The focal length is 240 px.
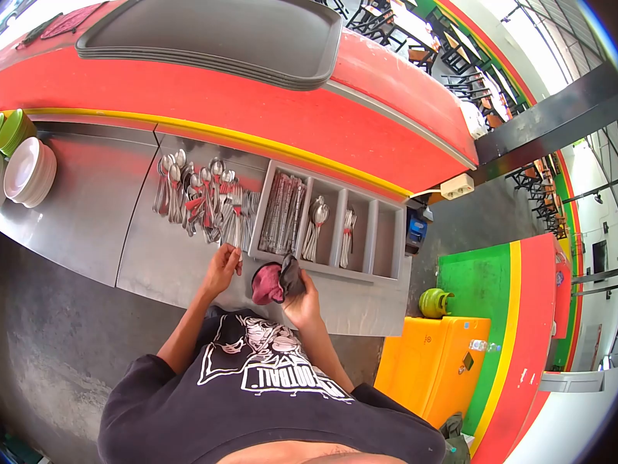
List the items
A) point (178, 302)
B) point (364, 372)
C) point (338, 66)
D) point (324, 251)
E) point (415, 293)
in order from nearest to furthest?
1. point (338, 66)
2. point (178, 302)
3. point (324, 251)
4. point (364, 372)
5. point (415, 293)

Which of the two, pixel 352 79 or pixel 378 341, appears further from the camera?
pixel 378 341

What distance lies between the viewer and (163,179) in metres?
0.607

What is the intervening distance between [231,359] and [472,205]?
3045 millimetres

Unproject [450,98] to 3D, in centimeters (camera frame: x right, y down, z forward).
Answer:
(47.7, -43.8, 58.9)

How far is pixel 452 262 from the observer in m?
1.903

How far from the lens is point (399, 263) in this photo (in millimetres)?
748

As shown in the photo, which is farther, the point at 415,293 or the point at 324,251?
the point at 415,293

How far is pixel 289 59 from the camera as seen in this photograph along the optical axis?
12.51 inches

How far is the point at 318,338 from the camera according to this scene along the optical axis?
47.0 centimetres

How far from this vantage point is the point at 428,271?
1.996 m

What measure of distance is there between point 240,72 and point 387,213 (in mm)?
656

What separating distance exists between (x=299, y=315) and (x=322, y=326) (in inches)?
2.17

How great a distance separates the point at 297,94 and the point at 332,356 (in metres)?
0.574

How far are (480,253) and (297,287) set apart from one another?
1963 millimetres

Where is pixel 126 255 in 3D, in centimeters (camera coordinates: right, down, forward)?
(-52.8, 6.9, 53.5)

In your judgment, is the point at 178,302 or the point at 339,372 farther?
the point at 178,302

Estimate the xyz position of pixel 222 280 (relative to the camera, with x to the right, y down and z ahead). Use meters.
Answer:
(-0.181, 0.103, 0.470)

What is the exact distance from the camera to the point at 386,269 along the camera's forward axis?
2.565ft

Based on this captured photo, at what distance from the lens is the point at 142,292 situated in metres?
0.523

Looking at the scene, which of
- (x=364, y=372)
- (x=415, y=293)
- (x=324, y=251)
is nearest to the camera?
(x=324, y=251)

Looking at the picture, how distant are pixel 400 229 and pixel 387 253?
95 millimetres

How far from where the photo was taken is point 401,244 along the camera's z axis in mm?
762
